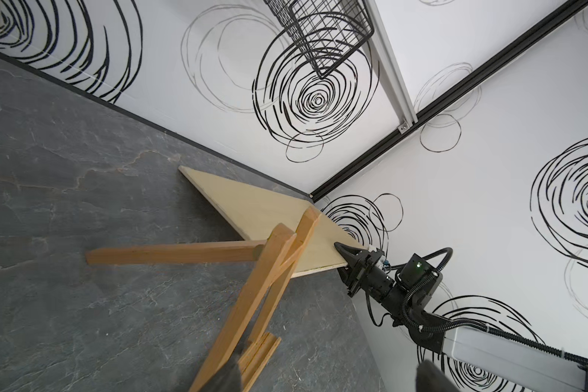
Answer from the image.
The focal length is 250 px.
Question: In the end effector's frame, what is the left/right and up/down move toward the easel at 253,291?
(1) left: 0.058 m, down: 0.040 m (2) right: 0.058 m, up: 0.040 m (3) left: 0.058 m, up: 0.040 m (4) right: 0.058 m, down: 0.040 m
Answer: (1) left: 0.058 m, down: 0.040 m

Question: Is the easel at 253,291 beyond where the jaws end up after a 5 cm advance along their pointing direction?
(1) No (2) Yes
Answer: (2) Yes

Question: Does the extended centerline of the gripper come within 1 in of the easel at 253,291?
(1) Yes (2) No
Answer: (2) No

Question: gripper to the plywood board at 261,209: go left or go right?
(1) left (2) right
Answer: (1) left

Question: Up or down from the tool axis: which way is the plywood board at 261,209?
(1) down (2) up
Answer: (1) down

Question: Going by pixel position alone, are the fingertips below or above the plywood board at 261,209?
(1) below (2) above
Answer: (1) below

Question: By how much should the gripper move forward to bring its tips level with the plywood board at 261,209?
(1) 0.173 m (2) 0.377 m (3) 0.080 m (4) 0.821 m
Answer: (2) 0.377 m

